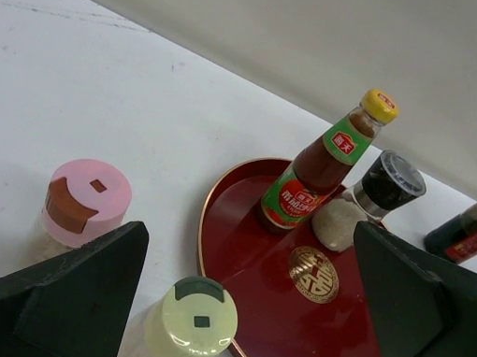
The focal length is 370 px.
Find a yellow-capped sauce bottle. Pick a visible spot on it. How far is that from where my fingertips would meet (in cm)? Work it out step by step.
Where the fingertips would meet: pixel (248, 230), depth: about 14.9 cm
Yellow-capped sauce bottle: pixel (320, 167), depth: about 35.0 cm
Ahead = object depth - fingertip depth = 35.0 - 14.9 = 20.1 cm
Right of the fingertips: about 6.2 cm
Down from the fingertips: about -3.7 cm
Straight-line distance = sqrt(ahead^2 + right^2 + down^2) = sqrt(20.1^2 + 6.2^2 + (-3.7)^2) = 21.4 cm
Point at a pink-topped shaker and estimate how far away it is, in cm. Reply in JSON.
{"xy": [90, 192], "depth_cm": 21.6}
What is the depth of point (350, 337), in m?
0.387
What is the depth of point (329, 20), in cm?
55.9
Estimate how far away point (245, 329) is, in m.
0.330
